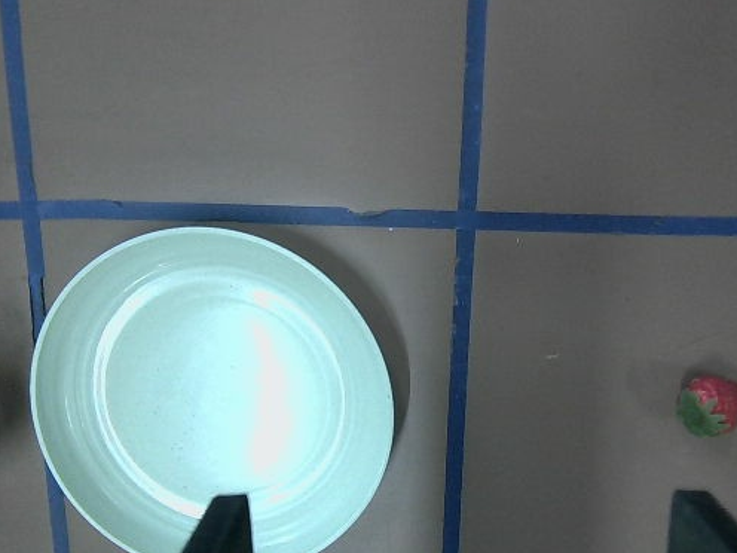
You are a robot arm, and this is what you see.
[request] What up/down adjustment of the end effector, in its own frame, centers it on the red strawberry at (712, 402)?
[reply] down by 1.3 inches
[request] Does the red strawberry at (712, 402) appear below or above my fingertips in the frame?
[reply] above
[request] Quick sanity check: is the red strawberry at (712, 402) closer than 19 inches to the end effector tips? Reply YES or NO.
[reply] YES
